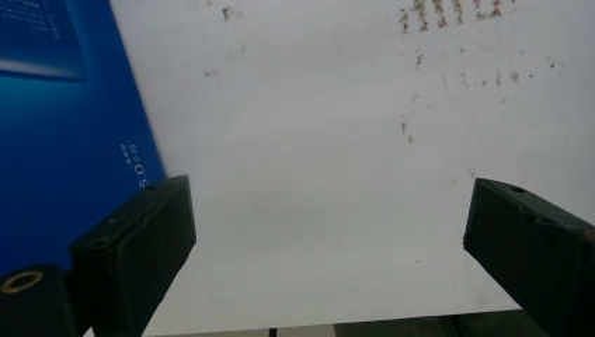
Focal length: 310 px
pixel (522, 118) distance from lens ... 205 mm
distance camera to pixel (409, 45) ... 199 mm
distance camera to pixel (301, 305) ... 262 mm
